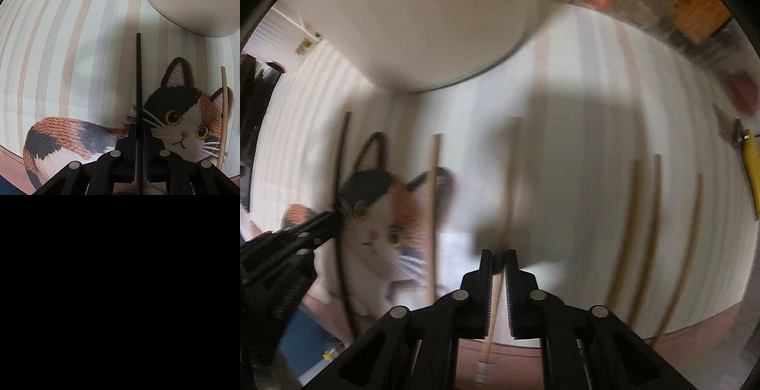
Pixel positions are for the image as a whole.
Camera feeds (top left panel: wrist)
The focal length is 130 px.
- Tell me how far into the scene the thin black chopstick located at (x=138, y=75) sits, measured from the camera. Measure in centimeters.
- Depth: 11.9 centimeters.
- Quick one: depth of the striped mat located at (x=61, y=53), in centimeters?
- Roughly 13.0 centimeters.
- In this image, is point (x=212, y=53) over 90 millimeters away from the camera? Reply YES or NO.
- YES
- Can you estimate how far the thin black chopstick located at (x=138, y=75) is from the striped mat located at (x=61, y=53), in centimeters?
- 8.7 centimeters or so.
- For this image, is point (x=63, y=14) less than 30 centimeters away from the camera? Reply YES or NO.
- YES
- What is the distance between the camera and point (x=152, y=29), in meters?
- Depth: 0.120 meters.
